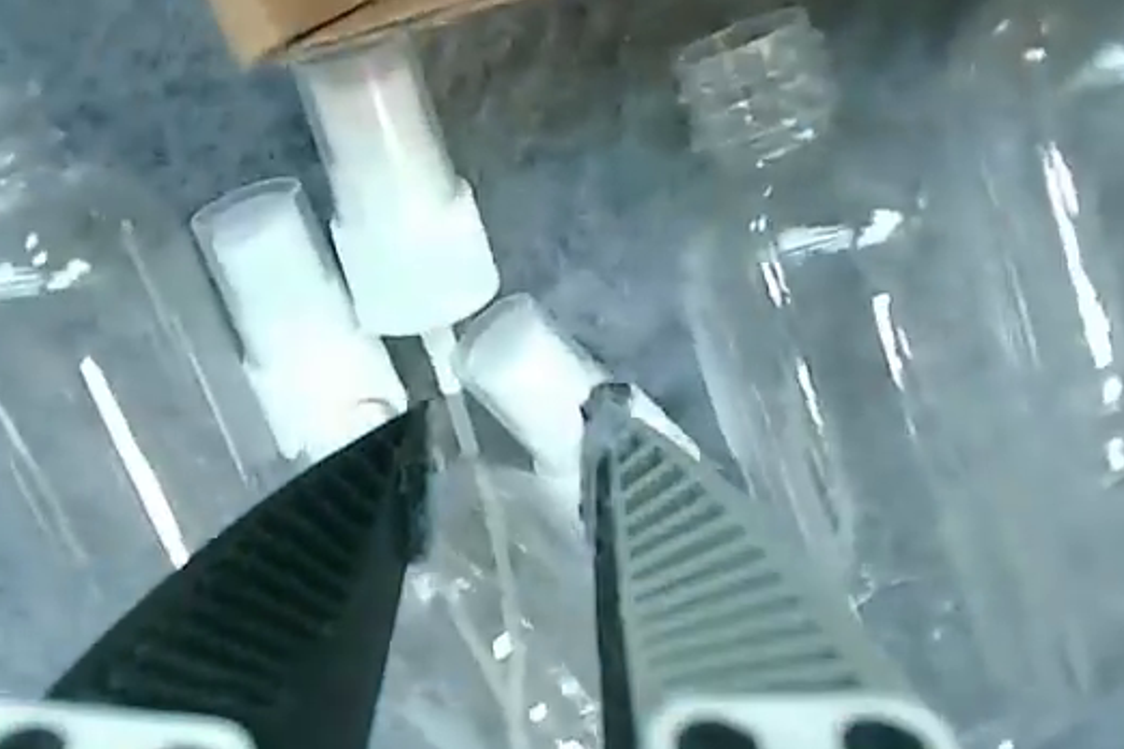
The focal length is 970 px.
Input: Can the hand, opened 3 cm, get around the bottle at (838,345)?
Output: no
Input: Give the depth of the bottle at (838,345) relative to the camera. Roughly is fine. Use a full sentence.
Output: The distance between the lens and the bottle at (838,345) is 16 cm.
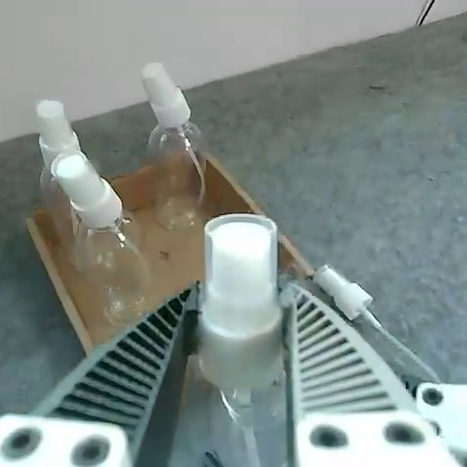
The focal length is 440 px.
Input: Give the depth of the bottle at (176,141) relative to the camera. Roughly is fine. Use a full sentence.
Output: The distance between the lens and the bottle at (176,141) is 30 cm.
